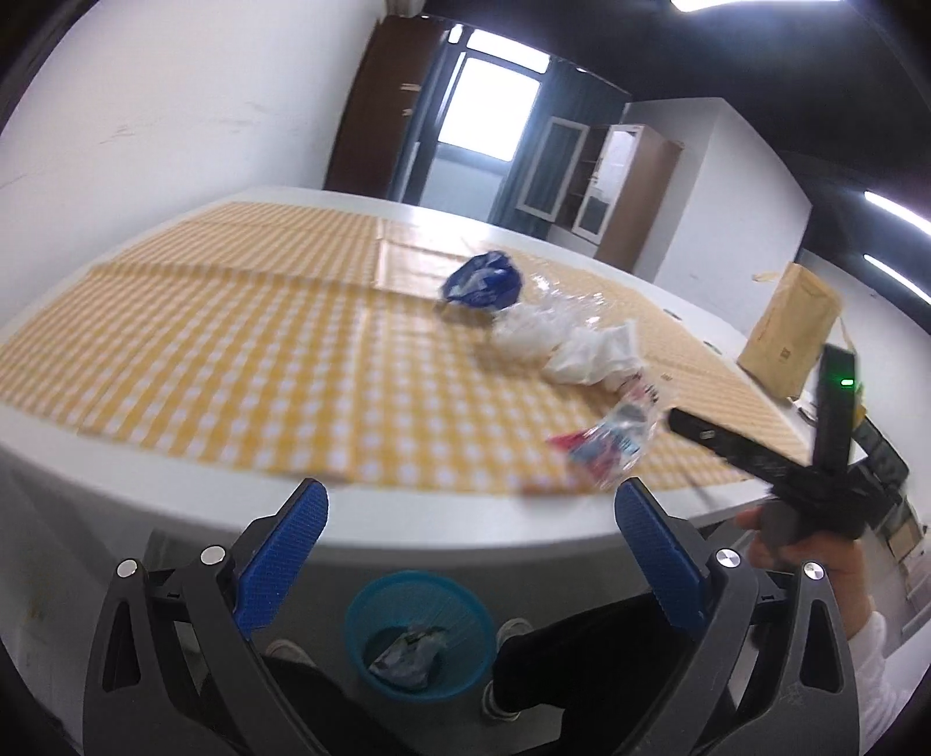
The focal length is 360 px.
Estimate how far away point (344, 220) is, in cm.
67.6
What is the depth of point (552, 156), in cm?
285.2
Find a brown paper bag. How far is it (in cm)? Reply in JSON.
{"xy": [774, 360], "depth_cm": 66.6}
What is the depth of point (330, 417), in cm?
20.9
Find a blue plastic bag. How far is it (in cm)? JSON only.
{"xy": [489, 282], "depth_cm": 38.7}
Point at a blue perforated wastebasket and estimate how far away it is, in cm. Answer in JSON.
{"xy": [399, 602], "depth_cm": 63.7}
